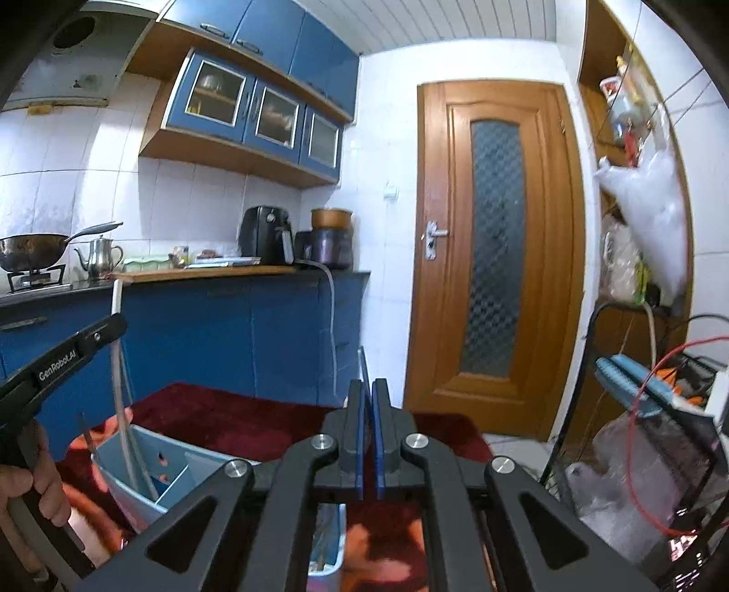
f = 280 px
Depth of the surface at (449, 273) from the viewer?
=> around 125.5 centimeters
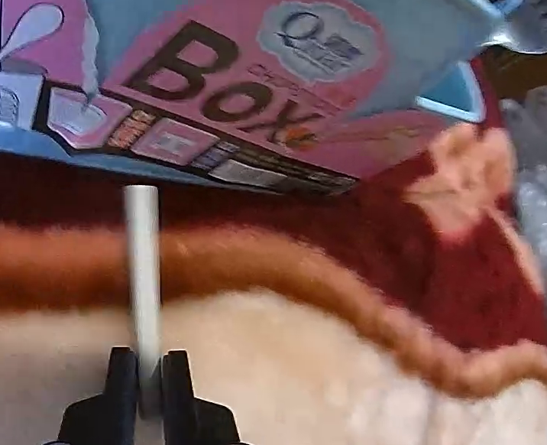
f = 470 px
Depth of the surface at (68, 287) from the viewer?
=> around 11.9 centimeters
